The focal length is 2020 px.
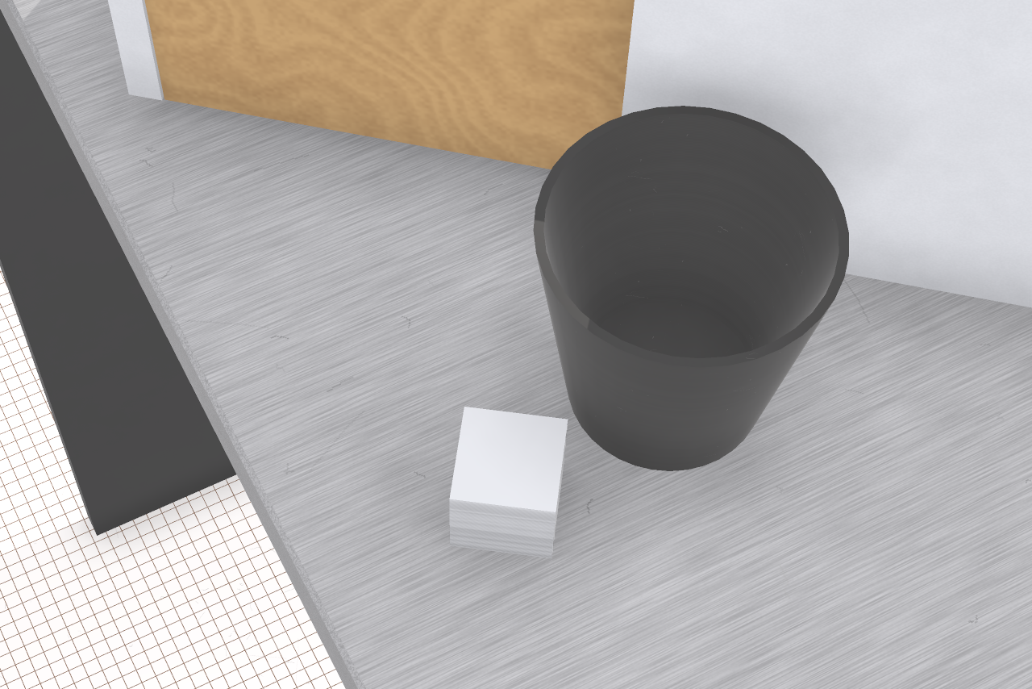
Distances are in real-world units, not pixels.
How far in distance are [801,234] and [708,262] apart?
4.8 cm

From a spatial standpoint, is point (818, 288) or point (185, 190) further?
point (185, 190)

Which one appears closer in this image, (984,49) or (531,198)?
(984,49)

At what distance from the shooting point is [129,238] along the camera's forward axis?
2.252ft

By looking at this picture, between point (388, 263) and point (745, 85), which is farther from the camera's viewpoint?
point (388, 263)

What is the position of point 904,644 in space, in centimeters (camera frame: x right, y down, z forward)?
(11.8, 9.1, 61.5)

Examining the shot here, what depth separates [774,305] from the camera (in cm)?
63.8

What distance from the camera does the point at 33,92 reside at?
1.20m

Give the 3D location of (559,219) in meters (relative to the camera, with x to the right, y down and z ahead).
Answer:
(0.013, -0.038, 0.605)

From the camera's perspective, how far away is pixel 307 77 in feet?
2.22

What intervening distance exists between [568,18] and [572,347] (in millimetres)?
107

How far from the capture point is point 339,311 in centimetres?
67.2

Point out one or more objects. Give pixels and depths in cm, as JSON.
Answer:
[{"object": "cup", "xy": [684, 277], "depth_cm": 66.1}]

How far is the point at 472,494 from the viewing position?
0.60 m

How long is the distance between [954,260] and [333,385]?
20.8 cm

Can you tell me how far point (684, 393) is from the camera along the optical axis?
58.0 centimetres

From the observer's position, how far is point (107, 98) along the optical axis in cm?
71.5
